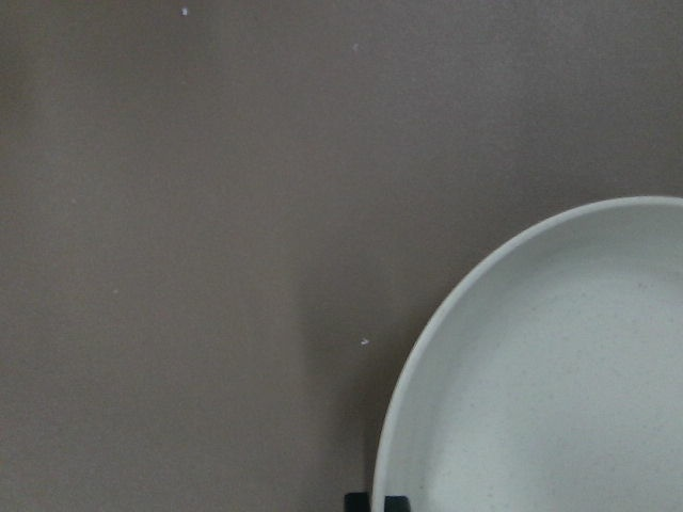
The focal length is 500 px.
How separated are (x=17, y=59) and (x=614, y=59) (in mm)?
219

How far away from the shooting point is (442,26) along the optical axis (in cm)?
18.7

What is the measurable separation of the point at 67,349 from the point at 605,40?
22.8 cm

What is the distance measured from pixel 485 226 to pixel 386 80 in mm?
65

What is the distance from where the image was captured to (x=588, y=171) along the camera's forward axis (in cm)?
19.1

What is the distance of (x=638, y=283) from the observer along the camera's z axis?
0.181m

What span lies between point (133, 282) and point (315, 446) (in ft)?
0.266

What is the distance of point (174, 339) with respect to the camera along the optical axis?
0.535 ft

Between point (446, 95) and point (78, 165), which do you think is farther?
point (446, 95)

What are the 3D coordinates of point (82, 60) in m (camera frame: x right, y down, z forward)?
(-0.087, -0.067, 0.166)

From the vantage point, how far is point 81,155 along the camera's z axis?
16.4 cm

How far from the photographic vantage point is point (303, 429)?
0.546 ft

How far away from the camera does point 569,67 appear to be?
0.635 feet

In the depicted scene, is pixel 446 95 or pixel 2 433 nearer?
pixel 2 433

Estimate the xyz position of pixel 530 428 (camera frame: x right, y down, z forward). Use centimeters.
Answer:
(6.6, 5.9, 17.3)

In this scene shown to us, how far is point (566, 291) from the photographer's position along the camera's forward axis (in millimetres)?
178

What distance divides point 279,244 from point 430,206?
56mm

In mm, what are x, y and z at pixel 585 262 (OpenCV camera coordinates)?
(86, 1, 176)

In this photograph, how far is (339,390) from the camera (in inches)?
6.66

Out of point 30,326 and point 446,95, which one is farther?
point 446,95

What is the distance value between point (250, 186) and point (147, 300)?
51 mm
